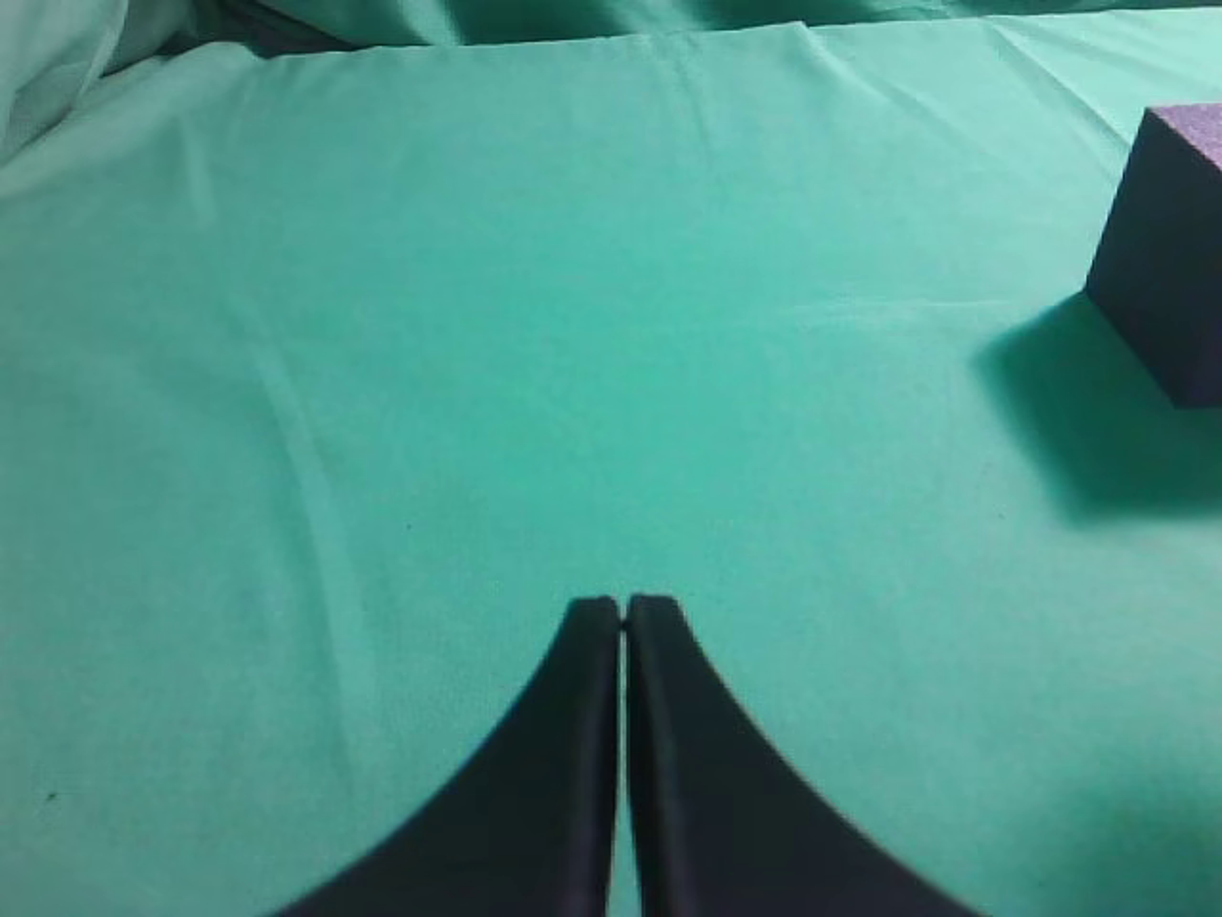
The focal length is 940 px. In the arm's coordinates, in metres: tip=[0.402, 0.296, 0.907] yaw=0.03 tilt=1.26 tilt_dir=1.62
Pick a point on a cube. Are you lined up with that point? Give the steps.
Cube: at (1169, 258)
Spot straight below the gripper: below the picture
Gap right in the picture ≈ 0.185 m
Gap up in the picture ≈ 0.218 m
Picture right, in the arm's axes = (cos(yaw), sin(yaw)) = (cos(0.03), sin(0.03)) = (1.000, 0.030)
Picture up, in the arm's axes = (-sin(yaw), cos(yaw)) = (-0.030, 1.000)
Move = gap right × picture right + gap up × picture up = 0.185 × (1.000, 0.030) + 0.218 × (-0.030, 1.000) = (0.178, 0.224) m
Target = tip + move = (0.402, 0.296) + (0.178, 0.224) = (0.580, 0.520) m
Length of the move = √(0.178² + 0.224²) = 0.286 m
Lined up (within 0.02 m)? 0.286 ≥ 0.02, so no
